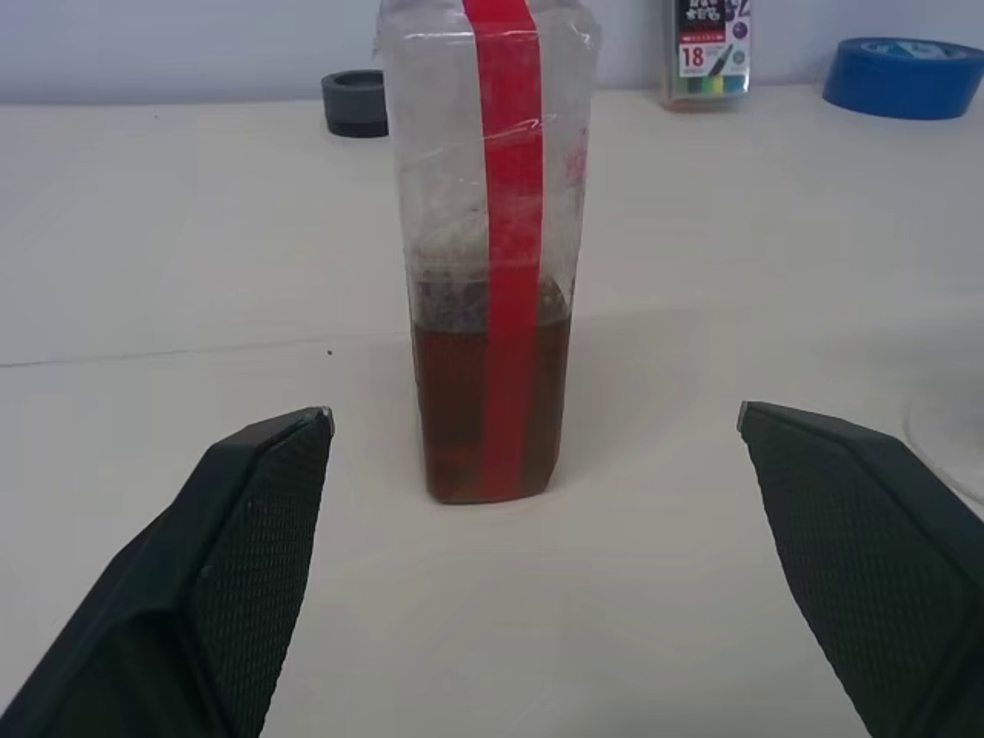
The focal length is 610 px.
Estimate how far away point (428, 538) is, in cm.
17.4
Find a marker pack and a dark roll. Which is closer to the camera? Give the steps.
Marker pack: pixel (711, 49), depth ≈ 49.7 cm
Dark roll: pixel (354, 106), depth ≈ 43.3 cm
Depths: 43.3 < 49.7
Answer: dark roll
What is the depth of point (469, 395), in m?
0.164
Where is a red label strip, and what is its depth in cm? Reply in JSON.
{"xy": [508, 171], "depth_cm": 13.6}
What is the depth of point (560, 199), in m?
0.142
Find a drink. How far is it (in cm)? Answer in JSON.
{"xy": [452, 409], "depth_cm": 16.6}
